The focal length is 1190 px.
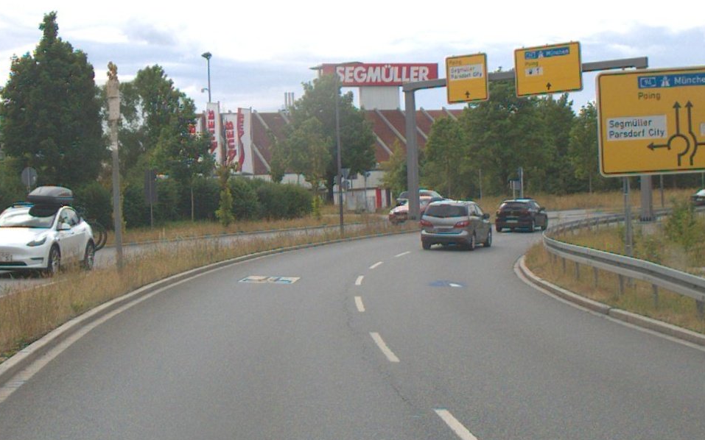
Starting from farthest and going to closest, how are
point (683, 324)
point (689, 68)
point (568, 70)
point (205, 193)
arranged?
point (205, 193)
point (568, 70)
point (689, 68)
point (683, 324)

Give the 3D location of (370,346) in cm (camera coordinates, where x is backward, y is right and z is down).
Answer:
(-1392, 21, 141)

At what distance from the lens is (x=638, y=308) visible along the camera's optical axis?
1823 centimetres

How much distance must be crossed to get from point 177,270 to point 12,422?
17.5 m

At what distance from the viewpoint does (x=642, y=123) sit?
24.4 m

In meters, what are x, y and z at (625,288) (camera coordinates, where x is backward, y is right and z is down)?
(-21.03, 4.69, 1.12)

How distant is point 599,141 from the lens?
24253 mm

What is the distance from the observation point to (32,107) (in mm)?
53528

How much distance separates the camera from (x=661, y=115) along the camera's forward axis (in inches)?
937

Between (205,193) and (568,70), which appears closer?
(568,70)

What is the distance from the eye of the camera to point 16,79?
5565cm

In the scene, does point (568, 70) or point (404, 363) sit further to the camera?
point (568, 70)

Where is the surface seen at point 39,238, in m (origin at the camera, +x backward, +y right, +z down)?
(-27.10, -7.26, 0.39)

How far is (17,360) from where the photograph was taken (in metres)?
11.1

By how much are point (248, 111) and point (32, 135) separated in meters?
24.8

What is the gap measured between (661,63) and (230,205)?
34613 mm

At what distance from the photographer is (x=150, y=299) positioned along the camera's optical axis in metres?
19.3

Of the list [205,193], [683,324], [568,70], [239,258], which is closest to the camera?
[683,324]

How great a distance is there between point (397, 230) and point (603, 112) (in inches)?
1120

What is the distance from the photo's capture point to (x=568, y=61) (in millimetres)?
53621

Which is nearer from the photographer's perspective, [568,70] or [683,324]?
[683,324]

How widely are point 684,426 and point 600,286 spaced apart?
13696 millimetres

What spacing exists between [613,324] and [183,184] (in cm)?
5134
